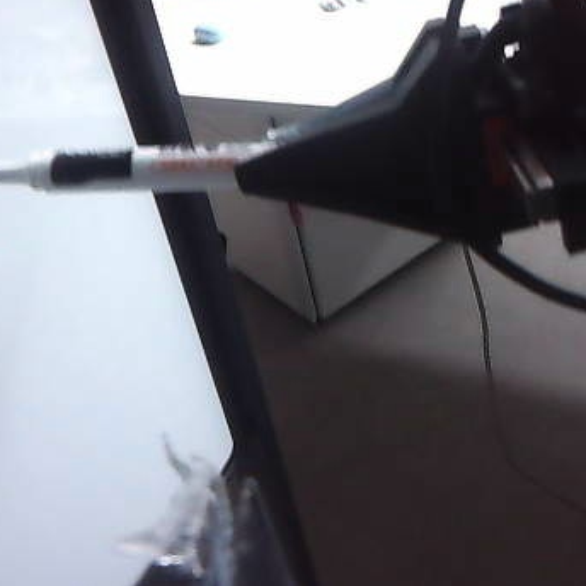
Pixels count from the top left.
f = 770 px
What about the whiteboard at (9, 326), within 0.8 m of the jaw tips? Reply YES or NO. YES
Which way, and how far, should the hand shift sideways to be centered on the pen? No need to be exact. 0.05 m left
How far is the pen in front of your fingers, counting only the gripper's forward direction? No need to be exact. ~0.17 m
